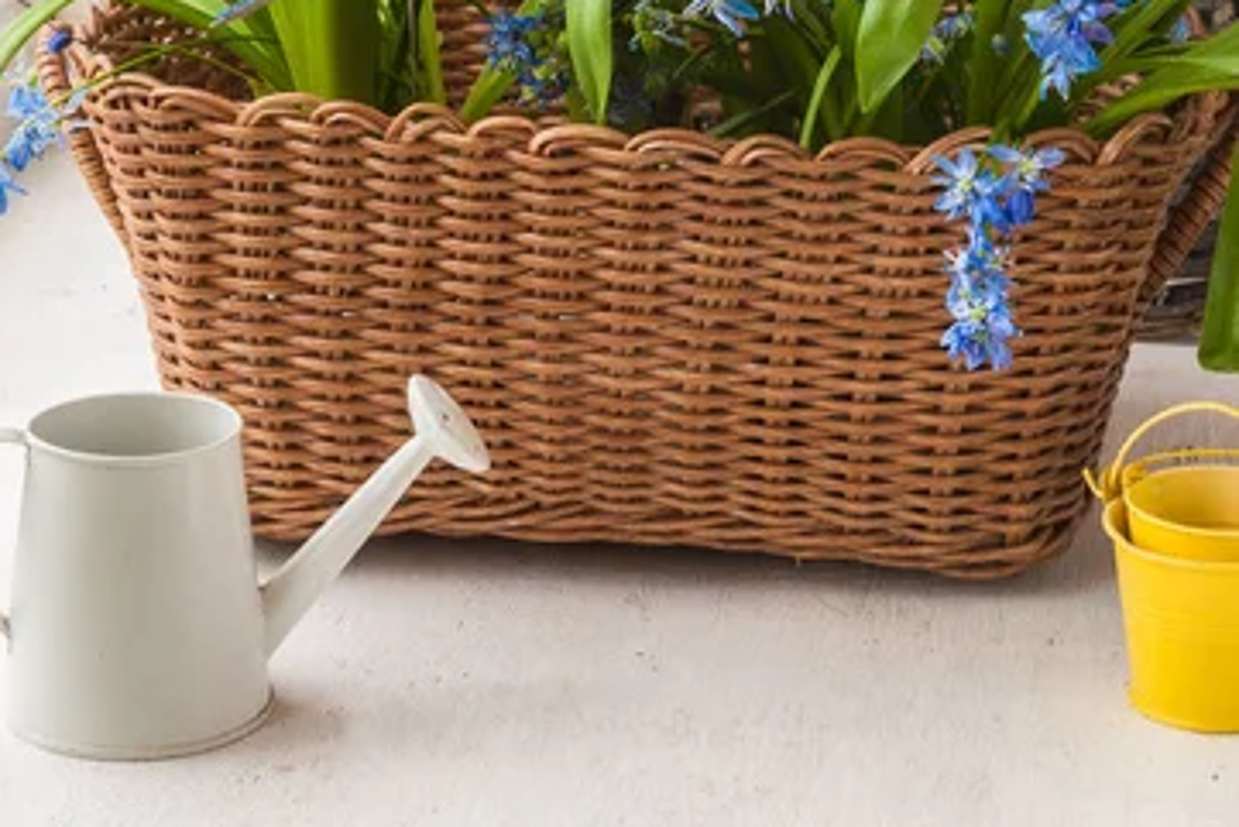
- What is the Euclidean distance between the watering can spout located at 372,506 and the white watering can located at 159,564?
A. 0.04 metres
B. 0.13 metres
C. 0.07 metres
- C
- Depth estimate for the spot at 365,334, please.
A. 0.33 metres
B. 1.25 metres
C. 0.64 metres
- B
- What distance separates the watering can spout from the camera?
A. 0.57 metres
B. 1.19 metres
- B
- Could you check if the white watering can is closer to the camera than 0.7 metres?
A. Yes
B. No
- B
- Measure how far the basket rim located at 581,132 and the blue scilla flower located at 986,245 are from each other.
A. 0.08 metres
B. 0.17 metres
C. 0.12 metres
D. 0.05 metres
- C
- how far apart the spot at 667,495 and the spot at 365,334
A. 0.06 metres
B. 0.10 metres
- B
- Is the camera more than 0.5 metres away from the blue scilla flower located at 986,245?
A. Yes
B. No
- A
